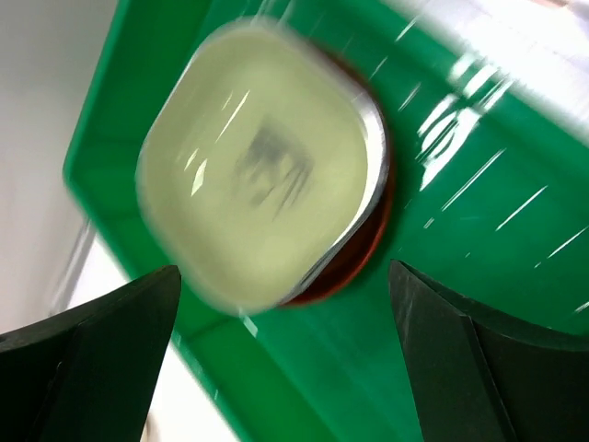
the red-brown plate at (368, 250) to the light green plate at (258, 156) straight line: 92 mm
pixel (375, 389) to pixel (155, 212) straight line: 186 mm
pixel (62, 410) to pixel (554, 99) straight line: 228 mm
